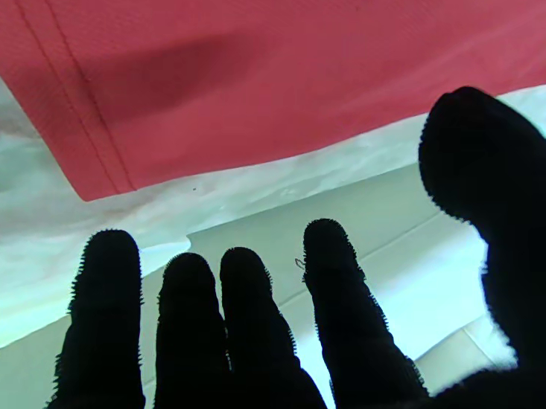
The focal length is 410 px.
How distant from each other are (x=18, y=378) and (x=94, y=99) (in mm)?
186

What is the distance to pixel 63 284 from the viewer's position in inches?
10.51

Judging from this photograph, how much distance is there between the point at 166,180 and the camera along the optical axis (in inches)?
8.19

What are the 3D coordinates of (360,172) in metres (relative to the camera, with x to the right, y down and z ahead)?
(0.070, -0.025, 0.327)

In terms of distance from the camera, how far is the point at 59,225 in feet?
0.676

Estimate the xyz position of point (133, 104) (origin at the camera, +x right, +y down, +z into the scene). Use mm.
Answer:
(-51, -36, 148)

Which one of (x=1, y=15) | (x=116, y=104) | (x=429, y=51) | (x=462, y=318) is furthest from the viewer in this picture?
(x=462, y=318)

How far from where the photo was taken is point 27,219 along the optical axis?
19.0 centimetres

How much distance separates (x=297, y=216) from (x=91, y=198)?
0.164 m

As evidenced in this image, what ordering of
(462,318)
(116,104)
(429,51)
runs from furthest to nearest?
(462,318) > (429,51) > (116,104)

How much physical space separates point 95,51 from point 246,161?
113mm

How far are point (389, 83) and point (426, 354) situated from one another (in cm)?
20.1

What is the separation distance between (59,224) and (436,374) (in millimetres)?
269

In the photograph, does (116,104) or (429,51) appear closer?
(116,104)

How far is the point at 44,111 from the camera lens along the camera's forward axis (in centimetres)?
13.4

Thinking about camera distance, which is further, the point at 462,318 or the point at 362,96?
the point at 462,318

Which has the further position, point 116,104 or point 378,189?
point 378,189

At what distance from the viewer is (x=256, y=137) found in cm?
20.5

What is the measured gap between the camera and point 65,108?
5.39 inches

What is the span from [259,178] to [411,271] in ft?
0.475

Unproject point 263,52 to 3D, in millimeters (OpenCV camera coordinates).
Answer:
(-4, -56, 151)

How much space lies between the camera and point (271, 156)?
0.231m

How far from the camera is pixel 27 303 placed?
258mm
